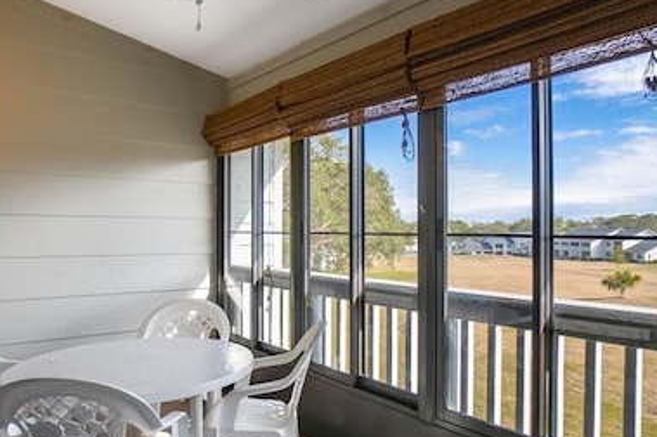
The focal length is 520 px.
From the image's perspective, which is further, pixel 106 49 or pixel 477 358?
pixel 106 49

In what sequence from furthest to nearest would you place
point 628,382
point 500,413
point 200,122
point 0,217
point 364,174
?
point 200,122
point 0,217
point 364,174
point 500,413
point 628,382

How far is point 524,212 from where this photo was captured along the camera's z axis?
2.07 m

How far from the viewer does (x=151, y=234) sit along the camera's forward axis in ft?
13.3

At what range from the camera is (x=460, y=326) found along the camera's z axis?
2470mm

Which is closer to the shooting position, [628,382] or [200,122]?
[628,382]

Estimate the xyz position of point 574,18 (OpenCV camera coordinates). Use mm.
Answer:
(834, -675, 1674)

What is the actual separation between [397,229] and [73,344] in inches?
97.5

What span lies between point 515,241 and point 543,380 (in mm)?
561

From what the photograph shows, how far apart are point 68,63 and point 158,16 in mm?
774

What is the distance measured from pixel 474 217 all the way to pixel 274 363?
1.26 m

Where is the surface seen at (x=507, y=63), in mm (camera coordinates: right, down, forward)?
(688, -593, 1920)

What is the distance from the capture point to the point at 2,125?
140 inches

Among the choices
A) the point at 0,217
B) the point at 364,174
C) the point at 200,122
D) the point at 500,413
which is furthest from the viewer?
the point at 200,122

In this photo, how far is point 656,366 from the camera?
1718 mm

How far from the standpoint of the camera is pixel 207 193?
14.1 ft

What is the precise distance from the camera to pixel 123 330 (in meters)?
3.92

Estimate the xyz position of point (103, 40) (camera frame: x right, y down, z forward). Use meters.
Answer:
(-1.59, -1.27, 3.86)

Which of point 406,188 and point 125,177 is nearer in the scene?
point 406,188

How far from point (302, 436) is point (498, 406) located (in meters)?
1.41

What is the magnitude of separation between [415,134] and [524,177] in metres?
0.66

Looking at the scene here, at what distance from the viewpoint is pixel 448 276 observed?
241cm

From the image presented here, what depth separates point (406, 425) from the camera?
251 centimetres
